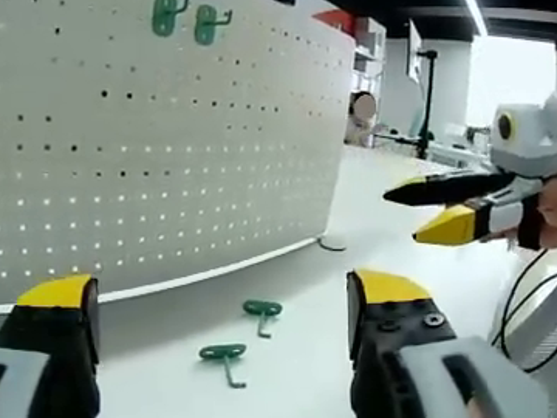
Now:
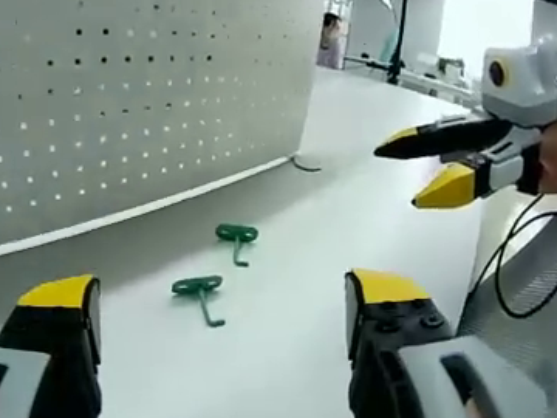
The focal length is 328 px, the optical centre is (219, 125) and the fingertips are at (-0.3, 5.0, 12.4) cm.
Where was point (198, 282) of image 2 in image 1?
[224, 349]
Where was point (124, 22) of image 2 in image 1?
[160, 105]
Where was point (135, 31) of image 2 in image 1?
[171, 114]
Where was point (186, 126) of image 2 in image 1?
[217, 201]
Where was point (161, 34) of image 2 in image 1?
[196, 117]
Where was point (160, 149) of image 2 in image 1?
[192, 224]
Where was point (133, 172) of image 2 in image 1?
[167, 245]
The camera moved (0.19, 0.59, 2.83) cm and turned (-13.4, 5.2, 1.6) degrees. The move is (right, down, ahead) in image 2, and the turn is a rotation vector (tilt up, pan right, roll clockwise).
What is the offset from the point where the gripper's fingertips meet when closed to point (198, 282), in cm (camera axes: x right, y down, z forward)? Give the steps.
Same point in image 1: (224, 349)
Lens distortion: too large to triangulate
Depth by eye ≈ 25.4 cm
Right of the camera ≈ -1.7 cm
Down from the camera ≈ 13.2 cm
From the fingertips = (right, down, depth) - fingertips = (-1.7, 13.2, 25.4) - (-0.3, 5.0, 12.4) = (-1.4, 8.2, 13.0) cm
Between the fingers? no
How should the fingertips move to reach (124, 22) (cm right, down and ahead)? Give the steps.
Same point in image 1: (160, 105)
Lens distortion: too large to triangulate
Depth by eye ≈ 28.3 cm
Right of the camera ≈ -8.8 cm
Down from the camera ≈ -9.5 cm
From the fingertips = (right, down, depth) - fingertips = (-8.8, -9.5, 28.3) - (-0.3, 5.0, 12.4) = (-8.5, -14.5, 15.9) cm
Between the fingers? no
